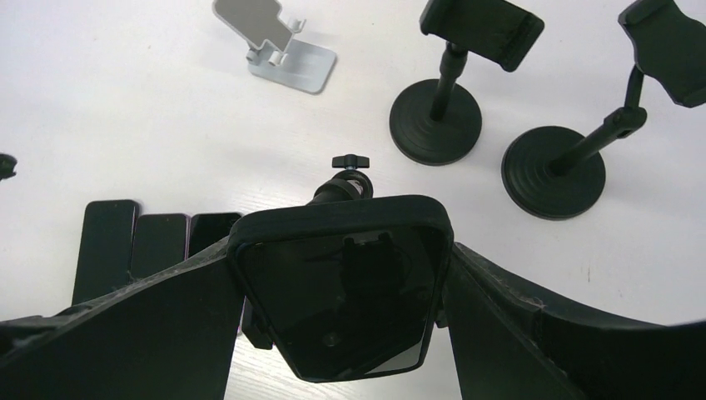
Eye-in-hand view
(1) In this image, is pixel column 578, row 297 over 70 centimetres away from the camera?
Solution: no
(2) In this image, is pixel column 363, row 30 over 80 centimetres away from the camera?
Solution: no
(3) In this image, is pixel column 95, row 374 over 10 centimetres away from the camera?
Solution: no
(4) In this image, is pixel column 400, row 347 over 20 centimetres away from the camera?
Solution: no
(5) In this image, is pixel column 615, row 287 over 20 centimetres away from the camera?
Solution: yes
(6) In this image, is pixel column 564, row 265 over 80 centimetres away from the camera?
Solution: no
